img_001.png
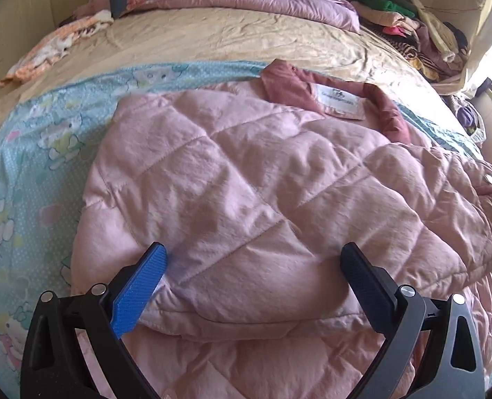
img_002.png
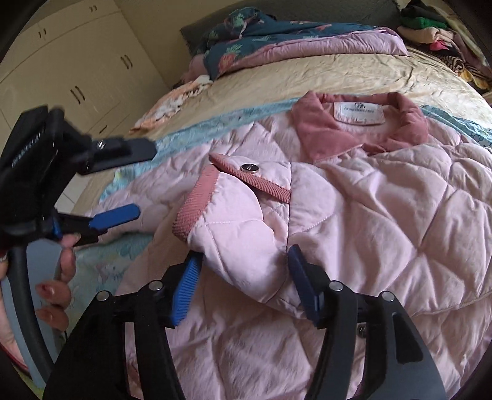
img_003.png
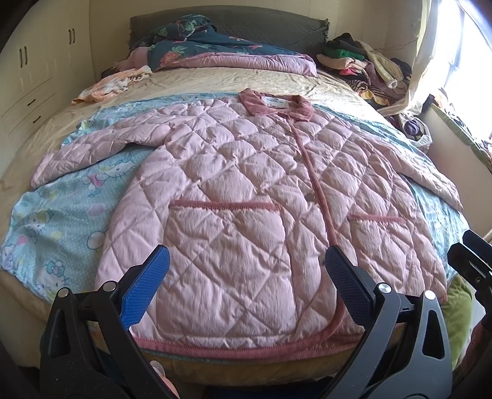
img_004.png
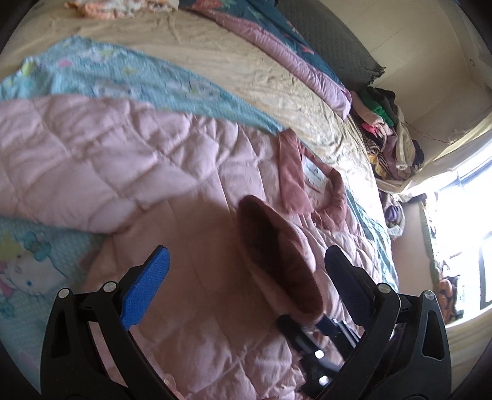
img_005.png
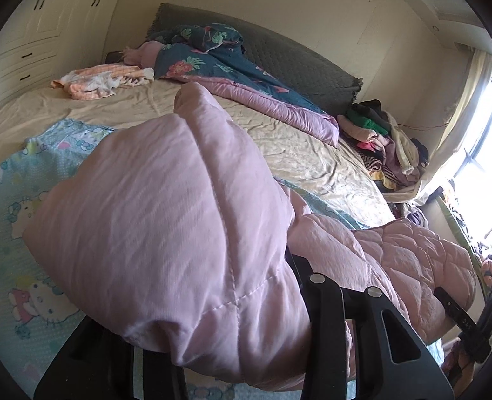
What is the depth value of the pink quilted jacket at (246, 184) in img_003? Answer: Along the camera's viewing axis, the pink quilted jacket at (246, 184) in img_003 is 0.269 m out.
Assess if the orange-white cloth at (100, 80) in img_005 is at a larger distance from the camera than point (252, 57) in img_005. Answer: No
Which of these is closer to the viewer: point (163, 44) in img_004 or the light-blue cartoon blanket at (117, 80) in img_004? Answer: Between point (163, 44) in img_004 and the light-blue cartoon blanket at (117, 80) in img_004, the one more in the foreground is the light-blue cartoon blanket at (117, 80) in img_004.
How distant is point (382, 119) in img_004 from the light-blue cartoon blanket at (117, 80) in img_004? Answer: The straight-line distance between the light-blue cartoon blanket at (117, 80) in img_004 and point (382, 119) in img_004 is 1.749 m.
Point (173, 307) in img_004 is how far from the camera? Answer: Point (173, 307) in img_004 is at a depth of 0.137 m.
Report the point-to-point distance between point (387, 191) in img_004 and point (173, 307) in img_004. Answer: The segment joining point (387, 191) in img_004 and point (173, 307) in img_004 has a length of 1.846 m.
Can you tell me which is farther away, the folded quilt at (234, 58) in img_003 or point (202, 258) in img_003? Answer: Of the folded quilt at (234, 58) in img_003 and point (202, 258) in img_003, the camera is farther from the folded quilt at (234, 58) in img_003.
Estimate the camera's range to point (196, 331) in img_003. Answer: The z-distance from the camera to point (196, 331) in img_003 is 0.151 m.
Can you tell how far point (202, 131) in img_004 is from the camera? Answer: In camera coordinates, point (202, 131) in img_004 has a depth of 0.245 m.
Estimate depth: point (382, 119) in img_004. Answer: The range from the camera to point (382, 119) in img_004 is 1.202 m.
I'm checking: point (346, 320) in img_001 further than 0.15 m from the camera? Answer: No
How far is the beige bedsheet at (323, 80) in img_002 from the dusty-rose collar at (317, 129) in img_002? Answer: Measured point to point, the beige bedsheet at (323, 80) in img_002 and the dusty-rose collar at (317, 129) in img_002 are 0.353 m apart.
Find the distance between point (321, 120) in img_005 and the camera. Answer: Point (321, 120) in img_005 sits 1.067 m from the camera.
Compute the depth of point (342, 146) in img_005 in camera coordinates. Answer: From where the picture was taken, point (342, 146) in img_005 is about 1.196 m away.
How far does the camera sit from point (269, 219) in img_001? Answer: From the lens, point (269, 219) in img_001 is about 0.113 m away.
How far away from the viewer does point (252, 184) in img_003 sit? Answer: The photo places point (252, 184) in img_003 at a depth of 0.272 m.
